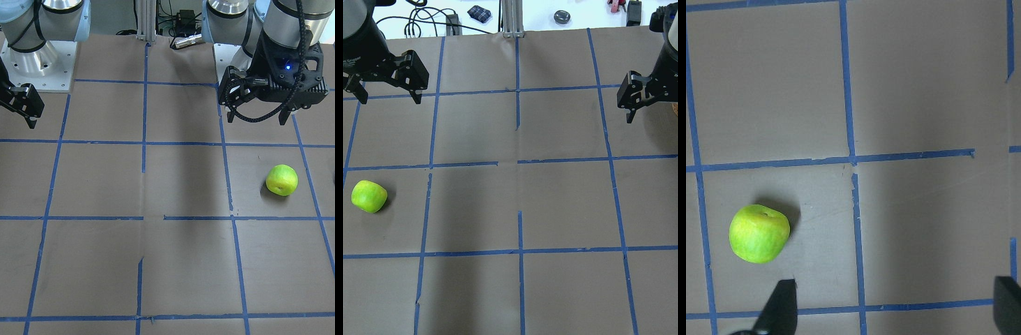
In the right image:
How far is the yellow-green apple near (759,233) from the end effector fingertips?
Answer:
Distance from the claw tips to the yellow-green apple near (759,233) is estimated at 12.5 in.
